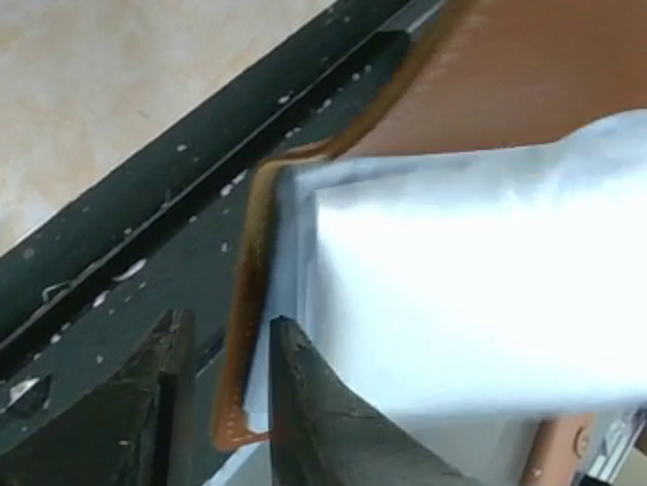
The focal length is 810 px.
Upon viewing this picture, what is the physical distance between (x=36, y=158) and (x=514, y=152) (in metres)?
0.186

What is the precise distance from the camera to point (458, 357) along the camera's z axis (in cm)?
15.2

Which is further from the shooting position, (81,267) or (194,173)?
(194,173)

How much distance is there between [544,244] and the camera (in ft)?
0.507

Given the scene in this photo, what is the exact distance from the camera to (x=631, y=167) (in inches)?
6.29

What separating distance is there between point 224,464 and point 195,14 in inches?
8.06

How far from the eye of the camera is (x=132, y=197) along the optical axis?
0.320m

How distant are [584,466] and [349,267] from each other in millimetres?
728

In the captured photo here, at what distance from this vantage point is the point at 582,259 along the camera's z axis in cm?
15.8

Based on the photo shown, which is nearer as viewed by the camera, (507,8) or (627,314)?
(507,8)

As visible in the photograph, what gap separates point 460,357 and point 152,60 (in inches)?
8.02

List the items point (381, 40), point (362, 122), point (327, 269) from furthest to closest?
point (381, 40)
point (327, 269)
point (362, 122)

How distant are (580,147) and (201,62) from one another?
20.7 cm

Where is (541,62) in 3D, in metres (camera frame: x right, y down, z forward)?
(0.028, -0.024, 0.109)

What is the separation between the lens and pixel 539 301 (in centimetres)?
15.6

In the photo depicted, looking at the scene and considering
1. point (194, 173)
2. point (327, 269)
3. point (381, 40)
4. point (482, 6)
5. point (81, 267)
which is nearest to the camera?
point (482, 6)

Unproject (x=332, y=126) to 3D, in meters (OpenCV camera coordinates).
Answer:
(0.003, -0.057, 0.401)

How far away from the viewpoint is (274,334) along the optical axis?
0.138 m

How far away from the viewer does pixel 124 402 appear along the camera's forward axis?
97 millimetres

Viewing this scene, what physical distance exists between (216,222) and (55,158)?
88mm

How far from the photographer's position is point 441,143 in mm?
125

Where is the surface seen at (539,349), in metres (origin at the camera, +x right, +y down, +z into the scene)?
(0.040, 0.020, 0.157)

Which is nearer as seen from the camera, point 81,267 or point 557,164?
point 557,164
